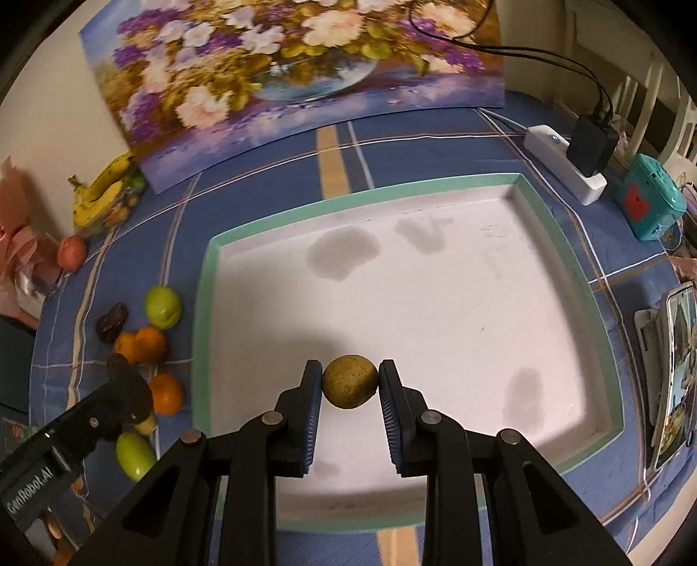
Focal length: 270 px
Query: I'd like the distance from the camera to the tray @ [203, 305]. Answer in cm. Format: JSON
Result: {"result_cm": 19.2}
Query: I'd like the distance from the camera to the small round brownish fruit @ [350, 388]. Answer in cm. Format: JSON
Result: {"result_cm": 10.4}
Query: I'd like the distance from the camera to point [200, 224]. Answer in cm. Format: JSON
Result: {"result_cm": 27.0}
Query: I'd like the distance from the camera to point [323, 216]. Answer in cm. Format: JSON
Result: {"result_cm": 21.6}
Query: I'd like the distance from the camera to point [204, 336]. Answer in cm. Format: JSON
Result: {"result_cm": 18.5}
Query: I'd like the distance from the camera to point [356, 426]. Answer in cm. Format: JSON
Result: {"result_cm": 15.8}
